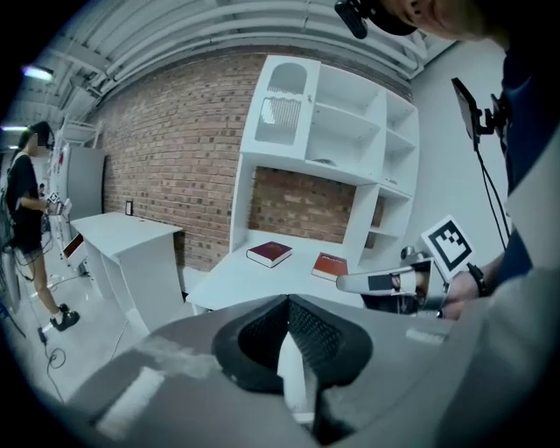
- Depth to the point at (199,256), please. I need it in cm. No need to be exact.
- Around 99 cm.
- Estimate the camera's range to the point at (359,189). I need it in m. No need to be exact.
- Around 0.76 m.
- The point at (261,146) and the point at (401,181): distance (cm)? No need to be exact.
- Around 86 cm.
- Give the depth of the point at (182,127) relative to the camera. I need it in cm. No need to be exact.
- Around 76 cm.
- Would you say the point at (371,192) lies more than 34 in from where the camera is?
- No.
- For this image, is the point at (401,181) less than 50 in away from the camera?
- Yes.
